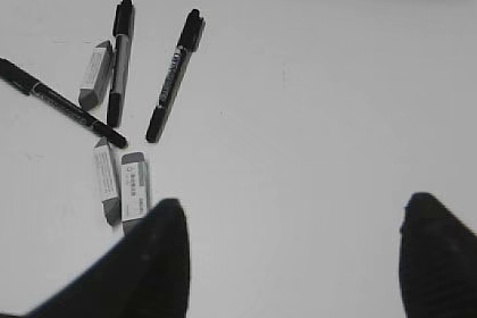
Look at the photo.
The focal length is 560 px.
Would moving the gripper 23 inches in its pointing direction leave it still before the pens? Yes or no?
No.
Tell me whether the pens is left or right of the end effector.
Left.
